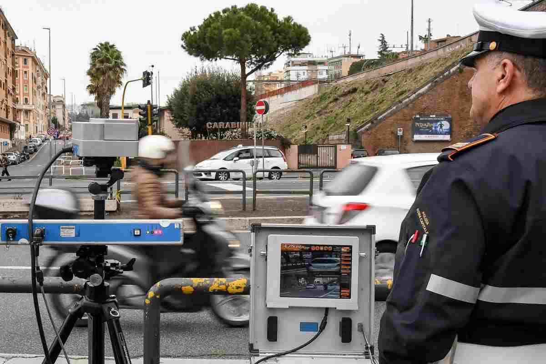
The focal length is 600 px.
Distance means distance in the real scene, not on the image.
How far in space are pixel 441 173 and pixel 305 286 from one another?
1627 mm

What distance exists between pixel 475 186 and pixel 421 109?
46.0m

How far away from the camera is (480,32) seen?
1.63 m

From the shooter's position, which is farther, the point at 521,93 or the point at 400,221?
the point at 400,221

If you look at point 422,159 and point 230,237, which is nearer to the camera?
point 230,237

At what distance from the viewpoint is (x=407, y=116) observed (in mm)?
45750

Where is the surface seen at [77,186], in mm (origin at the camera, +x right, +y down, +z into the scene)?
(-5570, 123, 17031)

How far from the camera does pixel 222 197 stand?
15.1m

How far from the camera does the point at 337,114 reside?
5750cm

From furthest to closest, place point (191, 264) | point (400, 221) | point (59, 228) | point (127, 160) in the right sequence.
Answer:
point (400, 221)
point (191, 264)
point (127, 160)
point (59, 228)

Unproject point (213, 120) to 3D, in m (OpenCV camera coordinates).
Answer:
(-4.80, -4.99, 48.47)

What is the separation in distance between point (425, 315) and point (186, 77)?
172ft

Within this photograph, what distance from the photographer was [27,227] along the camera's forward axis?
8.02 ft

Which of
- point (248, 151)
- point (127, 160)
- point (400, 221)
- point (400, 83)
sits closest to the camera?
point (127, 160)

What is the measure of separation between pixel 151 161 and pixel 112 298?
2.50 meters

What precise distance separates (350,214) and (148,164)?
2.30 m

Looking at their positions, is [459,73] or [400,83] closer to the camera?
[459,73]

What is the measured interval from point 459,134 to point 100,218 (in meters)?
44.9

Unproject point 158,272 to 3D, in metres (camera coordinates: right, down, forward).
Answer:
(-0.99, 0.78, 5.14)

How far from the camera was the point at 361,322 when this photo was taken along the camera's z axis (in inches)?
120

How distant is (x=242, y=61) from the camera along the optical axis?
42875 millimetres

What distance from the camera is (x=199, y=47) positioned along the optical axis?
146 ft

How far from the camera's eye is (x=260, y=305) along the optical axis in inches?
118
